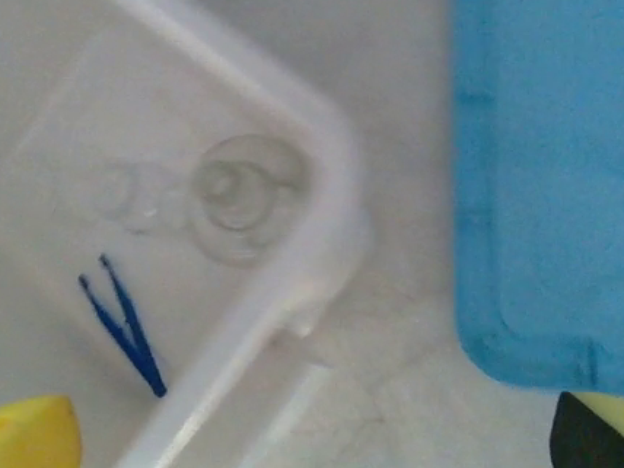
Operator: Depth to the point at (534, 424), please.
[A] 521 millimetres
[B] 865 millimetres
[C] 314 millimetres
Robot: [C]
Operator: What's the range from the camera to the blue lid at (605, 147)?
[A] 472 millimetres
[B] 207 millimetres
[C] 313 millimetres
Robot: [C]
Operator: Compare the depth of the point at (3, 15) and the point at (605, 209); which is closer to the camera?
[A] the point at (3, 15)
[B] the point at (605, 209)
Robot: [B]
Operator: I'm trying to tell which is farther from the camera, the point at (223, 75) or the point at (18, 6).
[A] the point at (18, 6)
[B] the point at (223, 75)
Robot: [A]
Operator: What's the distance to the point at (51, 362) from the camera position?
[A] 113 millimetres
[B] 355 millimetres
[C] 629 millimetres
[D] 201 millimetres
Robot: [B]
Operator: In this picture, how far from the camera is the point at (388, 139)?
[A] 356 millimetres
[B] 212 millimetres
Robot: [A]
